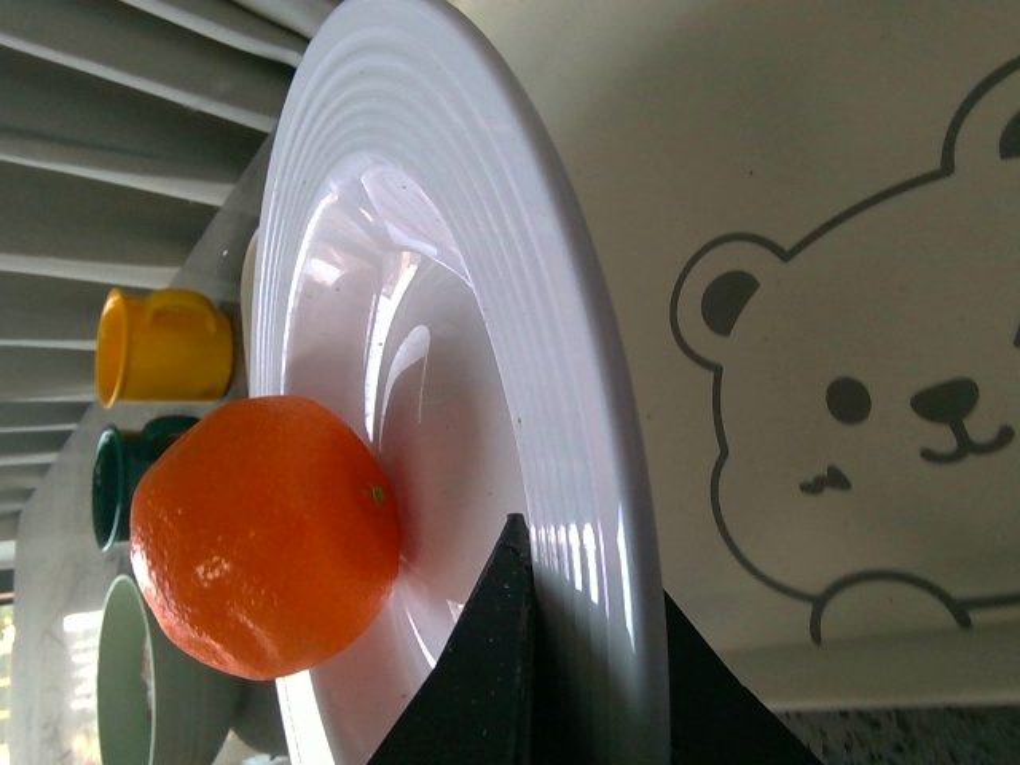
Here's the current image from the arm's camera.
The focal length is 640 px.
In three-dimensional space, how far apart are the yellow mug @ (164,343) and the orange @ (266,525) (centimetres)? 30.7 cm
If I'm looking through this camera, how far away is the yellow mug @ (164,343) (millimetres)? 394 mm
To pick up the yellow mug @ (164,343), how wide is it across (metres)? 0.092 m
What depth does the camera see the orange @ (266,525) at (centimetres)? 14.0 cm
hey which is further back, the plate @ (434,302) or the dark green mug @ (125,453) the dark green mug
